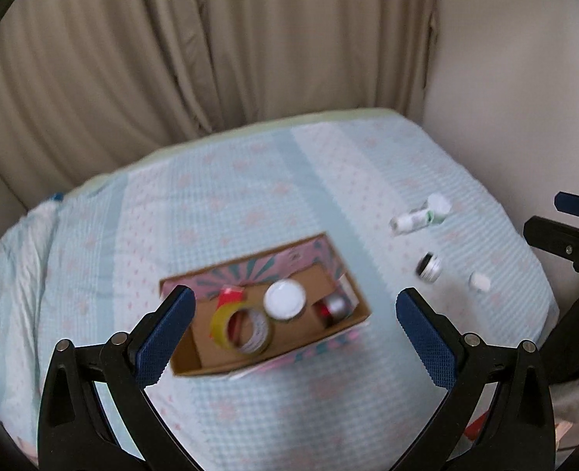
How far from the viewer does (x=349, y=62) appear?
0.708 m

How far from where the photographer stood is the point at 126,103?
23.15 inches

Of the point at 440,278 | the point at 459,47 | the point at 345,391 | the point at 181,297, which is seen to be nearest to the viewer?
the point at 181,297

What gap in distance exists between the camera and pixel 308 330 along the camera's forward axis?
0.402m

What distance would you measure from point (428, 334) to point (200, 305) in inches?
17.16

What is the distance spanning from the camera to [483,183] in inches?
27.16

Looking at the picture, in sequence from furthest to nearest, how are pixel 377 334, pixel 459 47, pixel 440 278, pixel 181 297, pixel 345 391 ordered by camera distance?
pixel 459 47 → pixel 440 278 → pixel 377 334 → pixel 345 391 → pixel 181 297

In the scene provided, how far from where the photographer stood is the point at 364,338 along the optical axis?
0.385 metres

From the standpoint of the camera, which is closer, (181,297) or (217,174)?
(181,297)

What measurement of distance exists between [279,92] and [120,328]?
0.855 meters

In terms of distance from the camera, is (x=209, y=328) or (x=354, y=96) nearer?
(x=209, y=328)

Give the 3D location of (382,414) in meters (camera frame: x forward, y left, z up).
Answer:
(0.298, -0.151, -0.303)

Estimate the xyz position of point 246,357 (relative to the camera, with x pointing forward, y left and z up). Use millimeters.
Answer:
(380, 76, -214)

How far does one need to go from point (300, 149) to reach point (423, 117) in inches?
26.53

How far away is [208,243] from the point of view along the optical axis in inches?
20.61

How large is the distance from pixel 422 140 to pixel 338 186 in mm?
436

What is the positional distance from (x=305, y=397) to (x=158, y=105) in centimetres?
93.0

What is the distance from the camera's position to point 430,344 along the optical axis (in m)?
0.073

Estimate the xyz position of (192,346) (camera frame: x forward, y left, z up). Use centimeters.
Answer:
(37.3, 17.4, -20.0)

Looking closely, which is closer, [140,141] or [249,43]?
[249,43]

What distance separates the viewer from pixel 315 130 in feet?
2.472

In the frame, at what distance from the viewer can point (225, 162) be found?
68.1 centimetres

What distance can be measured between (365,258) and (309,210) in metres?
0.175
